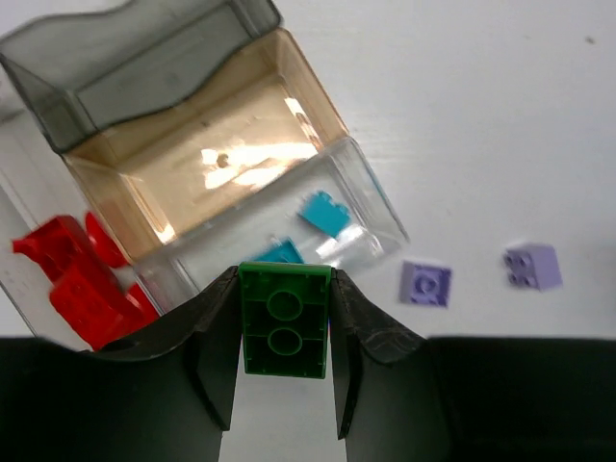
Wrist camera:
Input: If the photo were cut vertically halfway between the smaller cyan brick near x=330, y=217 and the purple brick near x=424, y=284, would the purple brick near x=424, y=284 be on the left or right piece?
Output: right
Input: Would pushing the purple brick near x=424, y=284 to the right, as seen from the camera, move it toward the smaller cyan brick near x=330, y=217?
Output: no
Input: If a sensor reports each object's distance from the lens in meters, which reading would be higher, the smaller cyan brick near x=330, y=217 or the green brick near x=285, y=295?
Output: the smaller cyan brick
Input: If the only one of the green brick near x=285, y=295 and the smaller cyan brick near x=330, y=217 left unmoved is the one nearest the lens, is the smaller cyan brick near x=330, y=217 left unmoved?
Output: no
